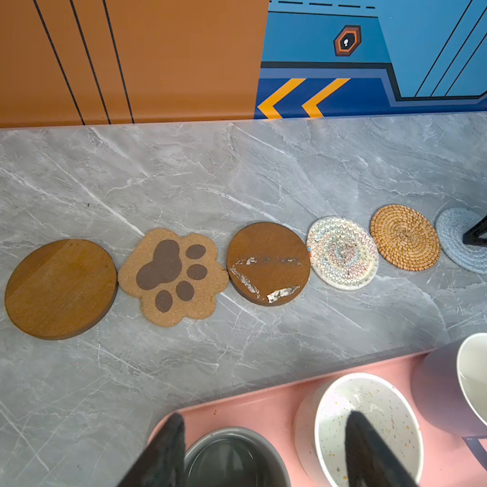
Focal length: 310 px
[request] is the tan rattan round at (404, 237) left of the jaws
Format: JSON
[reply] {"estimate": false}
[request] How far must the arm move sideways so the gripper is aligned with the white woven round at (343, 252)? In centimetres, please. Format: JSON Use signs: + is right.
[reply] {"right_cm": 11.0}
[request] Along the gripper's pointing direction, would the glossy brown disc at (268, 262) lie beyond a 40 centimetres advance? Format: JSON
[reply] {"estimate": false}
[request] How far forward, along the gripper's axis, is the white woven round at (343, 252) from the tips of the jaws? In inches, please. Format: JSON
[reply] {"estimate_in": 12.5}
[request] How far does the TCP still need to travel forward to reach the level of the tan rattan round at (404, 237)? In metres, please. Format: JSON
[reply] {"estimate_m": 0.353}
